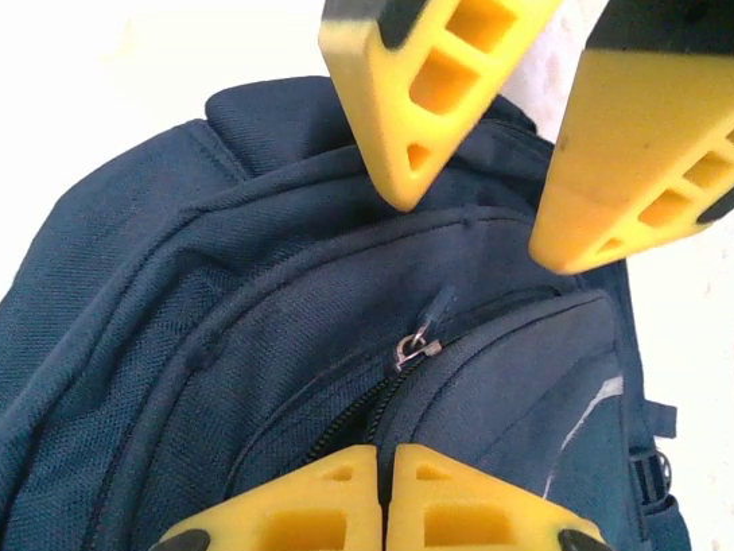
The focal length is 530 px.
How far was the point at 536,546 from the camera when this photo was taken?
0.060 meters

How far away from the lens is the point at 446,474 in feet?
0.259

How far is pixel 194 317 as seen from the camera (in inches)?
4.73

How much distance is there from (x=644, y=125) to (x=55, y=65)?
0.598 feet

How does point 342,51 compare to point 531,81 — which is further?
point 531,81

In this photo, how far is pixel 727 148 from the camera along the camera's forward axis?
10.9cm

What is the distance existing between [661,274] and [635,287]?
4.6cm

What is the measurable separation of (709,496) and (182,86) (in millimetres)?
515

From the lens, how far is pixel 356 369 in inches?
5.10

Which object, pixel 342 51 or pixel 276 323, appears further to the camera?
pixel 276 323

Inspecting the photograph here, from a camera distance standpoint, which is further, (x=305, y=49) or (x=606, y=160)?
(x=305, y=49)

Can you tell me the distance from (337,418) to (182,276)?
4.8cm

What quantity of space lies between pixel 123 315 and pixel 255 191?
4.2cm

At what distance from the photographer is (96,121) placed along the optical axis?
0.184m

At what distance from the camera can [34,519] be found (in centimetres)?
10.0

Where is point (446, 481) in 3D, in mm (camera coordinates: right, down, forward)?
(12, 30, 76)

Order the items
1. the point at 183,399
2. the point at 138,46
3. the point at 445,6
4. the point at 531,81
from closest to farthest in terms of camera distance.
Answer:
the point at 445,6, the point at 183,399, the point at 138,46, the point at 531,81

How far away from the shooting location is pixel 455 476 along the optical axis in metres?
0.078

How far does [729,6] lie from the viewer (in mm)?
111

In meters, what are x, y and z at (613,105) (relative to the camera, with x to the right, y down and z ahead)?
(0.061, -0.042, 0.131)

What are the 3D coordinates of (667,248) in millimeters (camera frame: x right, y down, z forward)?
(250, -22, 435)

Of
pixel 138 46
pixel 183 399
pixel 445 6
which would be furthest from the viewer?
pixel 138 46
